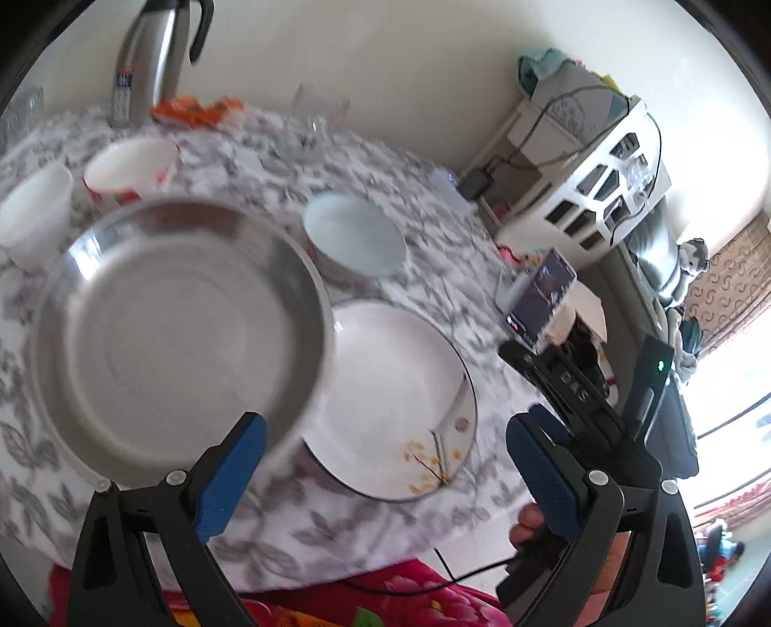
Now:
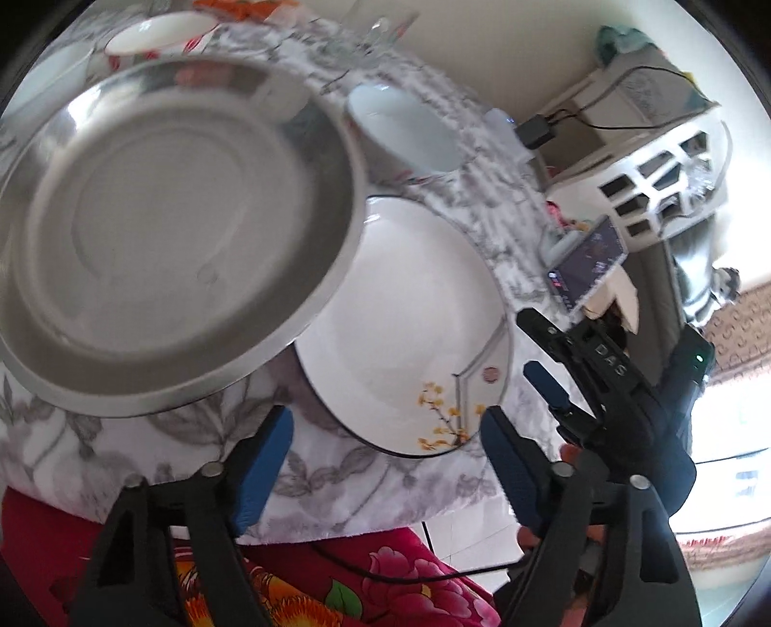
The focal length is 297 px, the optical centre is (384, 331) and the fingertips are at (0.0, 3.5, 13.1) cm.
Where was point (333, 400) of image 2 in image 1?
[337, 470]
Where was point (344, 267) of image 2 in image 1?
[327, 373]
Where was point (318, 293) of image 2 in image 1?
[312, 398]
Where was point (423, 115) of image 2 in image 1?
[367, 216]
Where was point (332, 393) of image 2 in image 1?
[335, 464]
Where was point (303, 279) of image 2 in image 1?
[300, 390]
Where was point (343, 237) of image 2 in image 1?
[322, 354]
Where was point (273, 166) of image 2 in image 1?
[257, 298]
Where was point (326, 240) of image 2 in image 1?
[310, 359]
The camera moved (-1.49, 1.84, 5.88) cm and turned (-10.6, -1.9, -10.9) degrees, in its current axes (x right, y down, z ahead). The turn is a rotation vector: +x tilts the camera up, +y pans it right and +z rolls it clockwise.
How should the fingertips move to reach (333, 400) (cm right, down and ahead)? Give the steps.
Same point in image 1: (337, 470)
Lens distortion: small
Without the rotation = (337, 470) rotated by (10.6, 1.9, 10.9) degrees = (331, 398)
Disparity in x = 331 - 333 = -2 px, too small to triangulate
Estimated depth ≈ 15.5 cm
Right of the camera ≈ -2.8 cm
Down from the camera ≈ 3.7 cm
Offset = (right, down, depth) - fingertips = (-2.8, 3.7, 15.5) - (0.0, 3.5, 13.1) = (-2.8, 0.2, 2.4) cm
Would the fingertips close on that exact spot? no
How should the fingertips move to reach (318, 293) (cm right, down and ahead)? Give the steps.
Same point in image 1: (312, 398)
Lens distortion: too large to triangulate
Estimated depth ≈ 12.2 cm
Right of the camera = (x - centre x) × depth / focal length = (318 - 384) × 12.2 / 297 = -2.7 cm
Down from the camera = (y - centre y) × depth / focal length = (293 - 331) × 12.2 / 297 = -1.6 cm
Offset = (right, down, depth) - fingertips = (-2.7, -1.6, 12.2) - (0.0, 3.5, 13.1) = (-2.7, -5.1, -0.9) cm
Would the fingertips close on that exact spot? no
